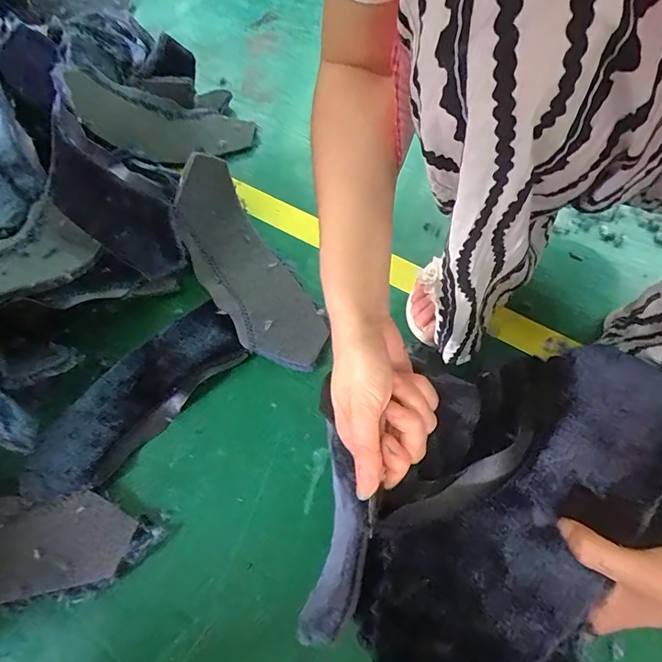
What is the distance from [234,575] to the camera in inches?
16.43

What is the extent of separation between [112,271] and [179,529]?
1.005 ft

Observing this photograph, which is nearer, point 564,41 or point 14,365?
point 564,41

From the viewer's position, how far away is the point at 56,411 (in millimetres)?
483

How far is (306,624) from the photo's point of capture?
28.7 centimetres

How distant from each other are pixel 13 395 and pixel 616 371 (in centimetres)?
52.9

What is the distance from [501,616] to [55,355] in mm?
466

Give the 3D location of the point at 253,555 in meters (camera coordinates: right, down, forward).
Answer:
(-0.076, 0.220, 0.425)

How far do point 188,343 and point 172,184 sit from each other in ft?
0.656

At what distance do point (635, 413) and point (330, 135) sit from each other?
11.99 inches

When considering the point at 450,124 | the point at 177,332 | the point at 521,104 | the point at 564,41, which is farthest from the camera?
the point at 177,332

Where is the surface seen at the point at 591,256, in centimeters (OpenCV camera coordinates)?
(36.5, -10.4, 60.5)

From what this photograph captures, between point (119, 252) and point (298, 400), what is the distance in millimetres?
283

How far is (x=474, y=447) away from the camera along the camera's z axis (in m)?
0.349

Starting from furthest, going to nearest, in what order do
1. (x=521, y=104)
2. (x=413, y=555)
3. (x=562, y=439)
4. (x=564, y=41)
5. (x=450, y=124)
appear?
(x=562, y=439), (x=413, y=555), (x=450, y=124), (x=521, y=104), (x=564, y=41)

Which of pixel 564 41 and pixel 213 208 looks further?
pixel 213 208

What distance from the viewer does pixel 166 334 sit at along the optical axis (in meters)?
0.533

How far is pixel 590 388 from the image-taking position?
0.323m

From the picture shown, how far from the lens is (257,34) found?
35.18 inches

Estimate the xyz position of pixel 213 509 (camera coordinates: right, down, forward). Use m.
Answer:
(-0.121, 0.185, 0.448)

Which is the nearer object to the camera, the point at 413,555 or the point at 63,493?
the point at 413,555

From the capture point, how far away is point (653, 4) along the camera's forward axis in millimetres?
173

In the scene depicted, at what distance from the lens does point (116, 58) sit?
24.29 inches
